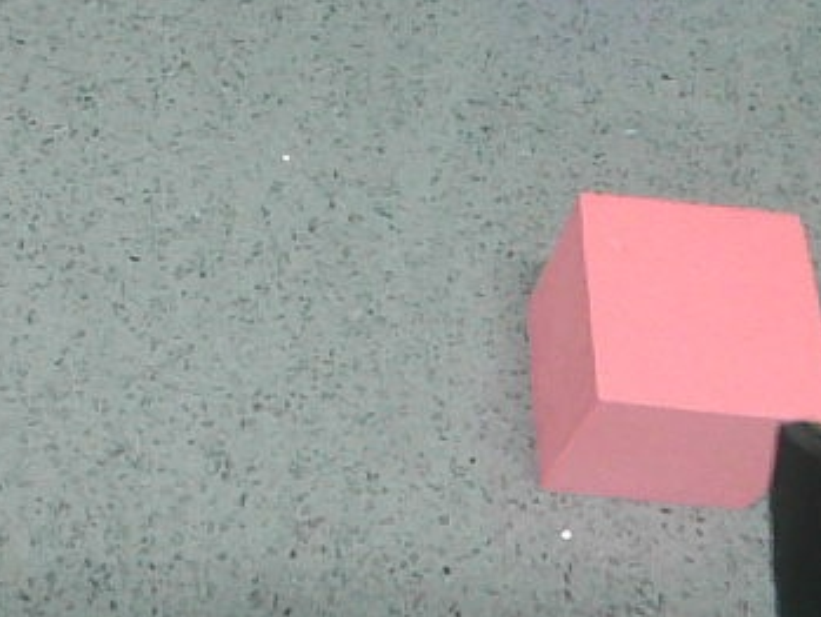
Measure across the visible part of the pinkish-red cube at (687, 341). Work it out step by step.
True size: about 8.2 cm
Edges: (674, 502), (698, 207)
Apparent size = sqrt((698 - 674)^2 + (502 - 207)^2) = 296 px
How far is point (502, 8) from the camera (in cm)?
42.3
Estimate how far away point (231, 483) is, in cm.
31.4
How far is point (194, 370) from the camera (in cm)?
33.1
